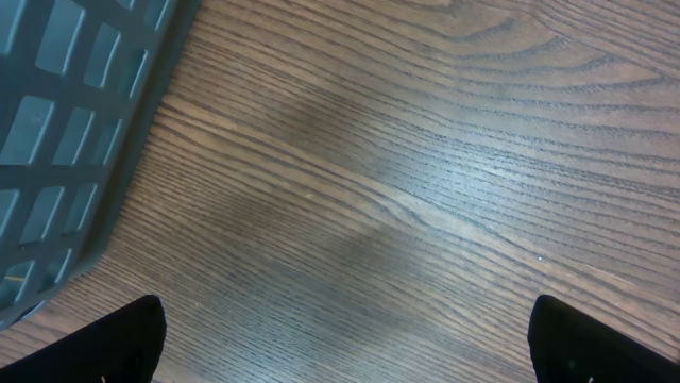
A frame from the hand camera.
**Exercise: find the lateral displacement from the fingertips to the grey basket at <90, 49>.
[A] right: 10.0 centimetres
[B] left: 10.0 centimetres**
B

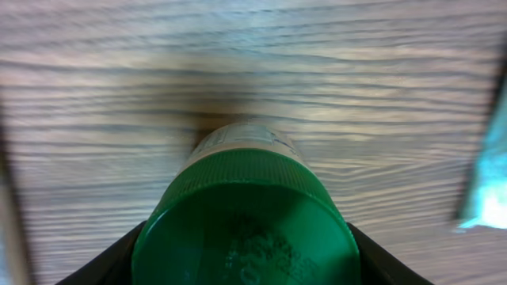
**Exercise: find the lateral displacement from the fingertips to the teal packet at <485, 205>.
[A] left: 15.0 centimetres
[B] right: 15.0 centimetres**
B

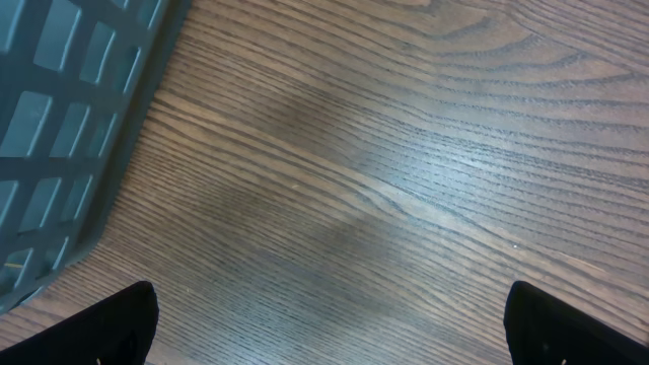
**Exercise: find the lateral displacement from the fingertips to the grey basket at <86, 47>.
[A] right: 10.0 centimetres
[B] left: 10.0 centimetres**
B

